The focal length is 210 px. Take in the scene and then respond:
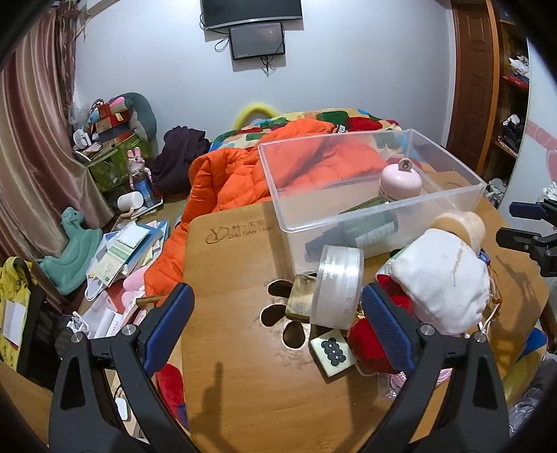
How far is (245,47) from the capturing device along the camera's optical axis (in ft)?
3.78

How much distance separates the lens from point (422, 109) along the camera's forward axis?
1.64 m

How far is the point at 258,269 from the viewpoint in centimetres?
21.5

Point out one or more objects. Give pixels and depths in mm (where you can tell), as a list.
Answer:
- round clear plastic jar [336,287]
- pink dome-shaped gadget [400,181]: 234 mm
- dark green bottle [368,228]: 166 mm
- clear plastic storage bin [449,163]
- wooden table [243,383]: 135 mm

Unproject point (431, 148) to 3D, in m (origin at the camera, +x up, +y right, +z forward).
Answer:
(0.112, 0.226, 0.242)

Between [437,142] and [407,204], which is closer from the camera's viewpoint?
[407,204]

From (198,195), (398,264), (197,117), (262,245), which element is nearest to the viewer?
(398,264)

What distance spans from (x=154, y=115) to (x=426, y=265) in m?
1.97

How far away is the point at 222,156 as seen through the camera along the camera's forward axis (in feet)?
1.42

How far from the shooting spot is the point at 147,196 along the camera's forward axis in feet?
2.92

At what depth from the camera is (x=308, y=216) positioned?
0.829ft

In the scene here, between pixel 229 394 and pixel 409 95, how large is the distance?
2.41m

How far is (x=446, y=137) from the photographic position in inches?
69.87

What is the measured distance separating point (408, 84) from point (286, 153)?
2149mm

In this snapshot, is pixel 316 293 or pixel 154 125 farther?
pixel 154 125

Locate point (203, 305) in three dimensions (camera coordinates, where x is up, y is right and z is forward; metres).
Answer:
(-0.079, -0.074, 0.190)

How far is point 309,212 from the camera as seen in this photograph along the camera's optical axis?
26.0 cm

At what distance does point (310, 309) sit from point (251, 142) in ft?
2.36
